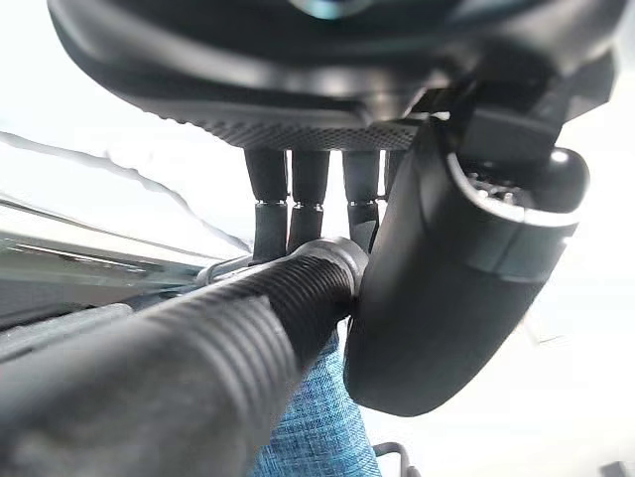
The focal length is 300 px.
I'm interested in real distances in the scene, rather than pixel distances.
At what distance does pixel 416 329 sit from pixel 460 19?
5.8 centimetres

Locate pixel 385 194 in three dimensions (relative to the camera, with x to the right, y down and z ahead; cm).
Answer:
(2.6, -2.6, 14.1)

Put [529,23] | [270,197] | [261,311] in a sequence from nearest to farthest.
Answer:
[529,23] → [261,311] → [270,197]

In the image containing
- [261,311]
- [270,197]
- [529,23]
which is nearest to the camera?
[529,23]

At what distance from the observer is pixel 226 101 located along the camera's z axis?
61mm

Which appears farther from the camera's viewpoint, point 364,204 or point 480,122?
point 364,204

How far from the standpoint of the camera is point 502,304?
6.1 cm

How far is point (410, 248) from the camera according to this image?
0.062 meters

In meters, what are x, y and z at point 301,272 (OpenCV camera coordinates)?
(-0.009, 0.007, 0.085)

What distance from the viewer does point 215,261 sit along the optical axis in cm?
49.8

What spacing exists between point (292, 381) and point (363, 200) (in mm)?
94

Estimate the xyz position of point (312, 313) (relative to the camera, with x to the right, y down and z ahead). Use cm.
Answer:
(-0.5, 1.6, 7.6)

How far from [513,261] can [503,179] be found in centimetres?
1.6

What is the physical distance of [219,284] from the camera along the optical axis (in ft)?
0.244

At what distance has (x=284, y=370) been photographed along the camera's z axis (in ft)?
0.201

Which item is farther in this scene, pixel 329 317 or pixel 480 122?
pixel 329 317

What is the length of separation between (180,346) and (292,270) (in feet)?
0.127

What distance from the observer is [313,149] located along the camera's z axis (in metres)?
0.096

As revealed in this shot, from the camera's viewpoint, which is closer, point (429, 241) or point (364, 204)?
point (429, 241)

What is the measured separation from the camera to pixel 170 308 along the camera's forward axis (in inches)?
2.39

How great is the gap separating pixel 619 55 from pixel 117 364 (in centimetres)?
9.4

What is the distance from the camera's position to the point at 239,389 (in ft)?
0.168

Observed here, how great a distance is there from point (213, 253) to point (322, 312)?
1.512ft
